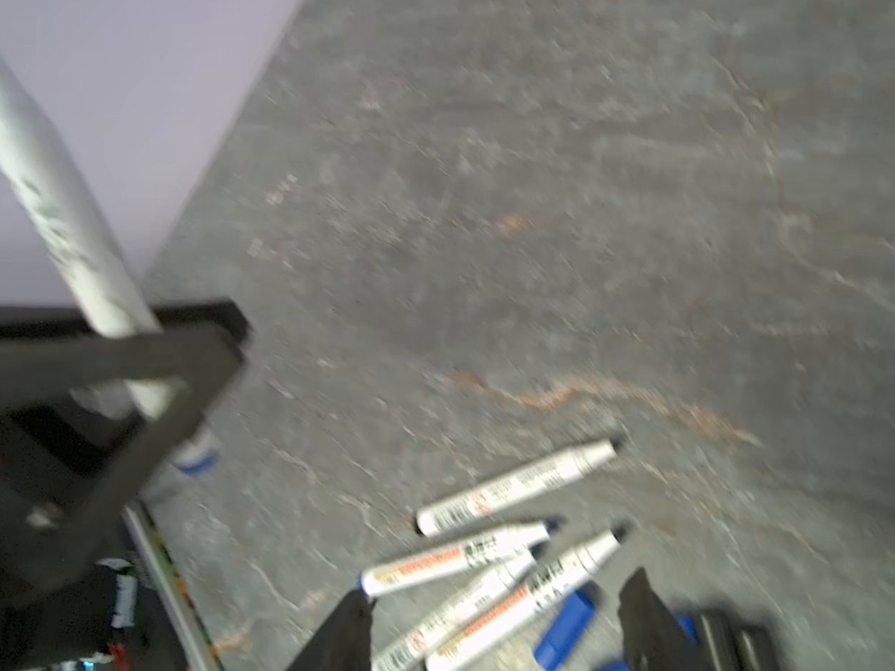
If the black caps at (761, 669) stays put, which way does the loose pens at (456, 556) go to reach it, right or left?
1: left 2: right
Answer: 2
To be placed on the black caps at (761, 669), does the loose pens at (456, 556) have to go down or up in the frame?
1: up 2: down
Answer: 2
